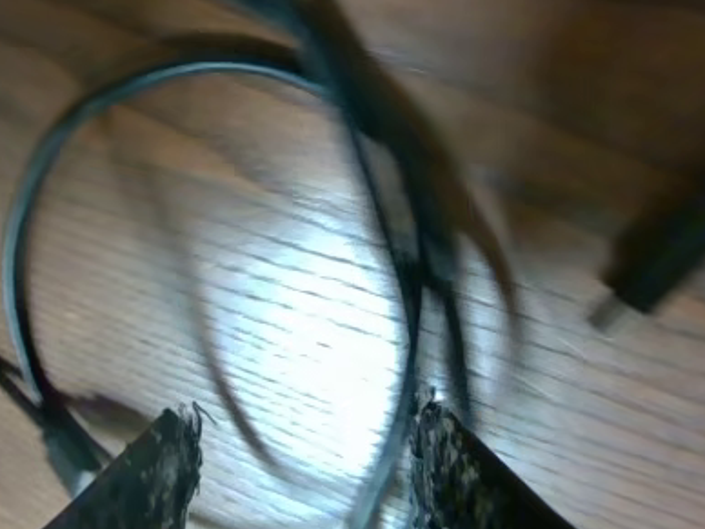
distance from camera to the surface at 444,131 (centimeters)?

About 12.0 centimeters from the camera.

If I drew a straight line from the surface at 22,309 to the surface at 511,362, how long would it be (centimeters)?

Estimated: 14.1 centimeters.

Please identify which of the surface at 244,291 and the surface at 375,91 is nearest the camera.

The surface at 375,91, it seems.

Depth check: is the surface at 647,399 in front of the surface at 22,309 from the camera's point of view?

Yes.

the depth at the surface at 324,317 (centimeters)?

About 14.1 centimeters from the camera.

